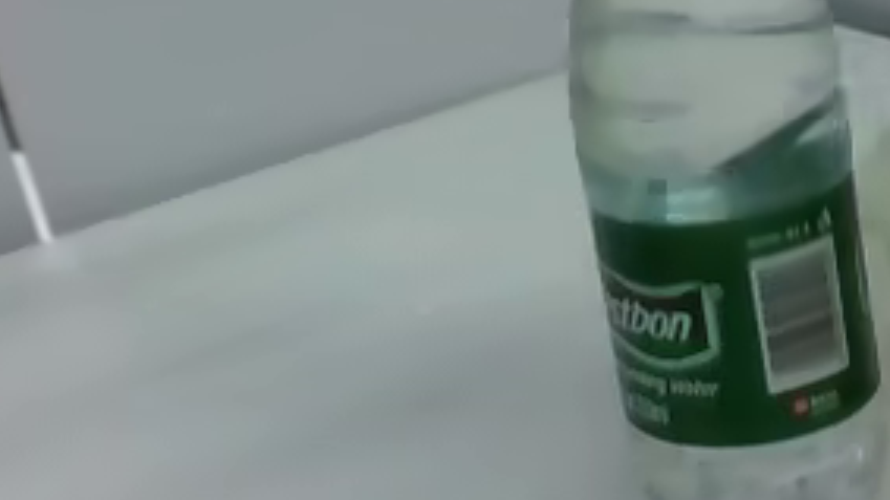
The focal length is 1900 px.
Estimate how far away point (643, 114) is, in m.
0.41
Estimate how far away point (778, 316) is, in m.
0.42
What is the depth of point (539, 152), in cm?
84.4
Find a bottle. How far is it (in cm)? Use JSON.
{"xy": [709, 99], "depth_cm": 40.9}
